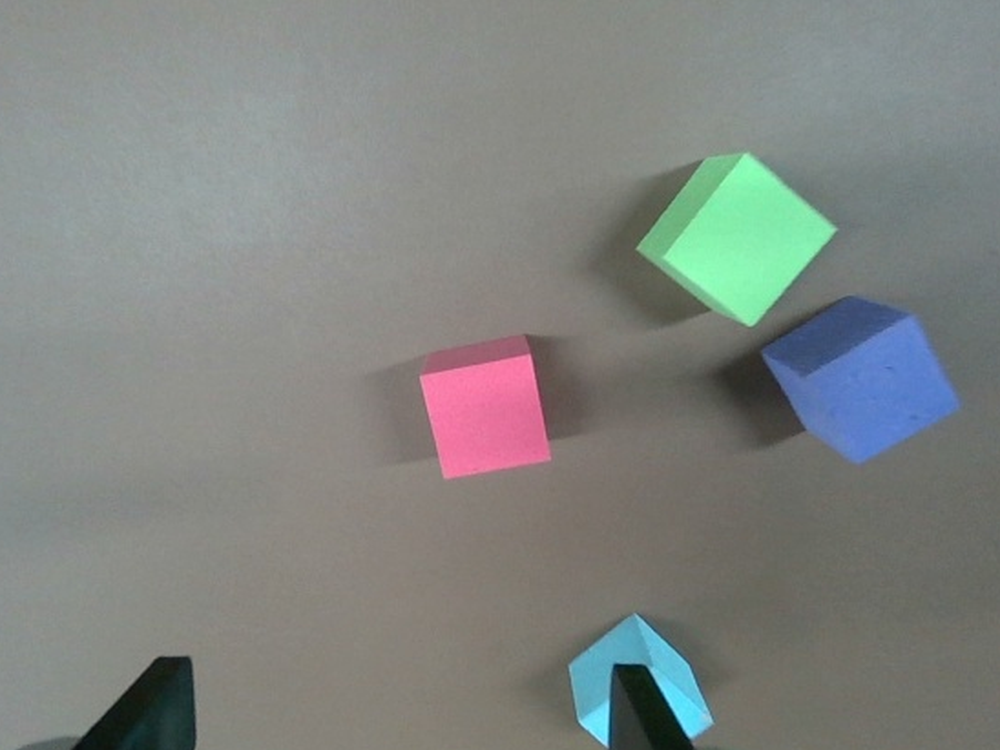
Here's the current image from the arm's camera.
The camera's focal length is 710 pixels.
[request] If the image were rotated 180 degrees in its own plane, which side of the purple block seen at 864,378 would the red block seen at 484,407 be on, left or right?
A. right
B. left
[reply] A.
[request] Would a robot that believes the red block seen at 484,407 is further right than the purple block seen at 864,378 in this view be mistaken?
A. no
B. yes
[reply] B.
